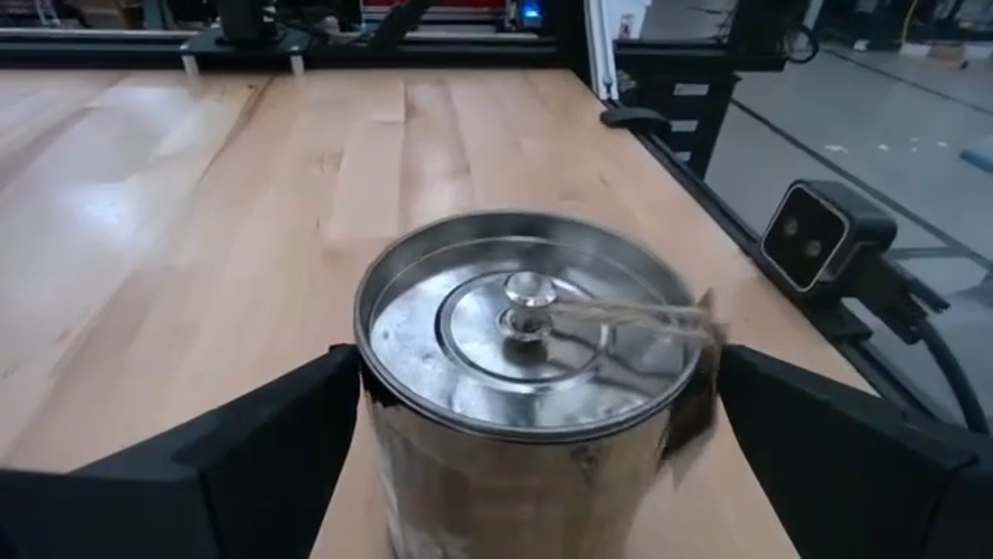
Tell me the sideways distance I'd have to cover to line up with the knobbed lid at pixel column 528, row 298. Left 4 millimeters.
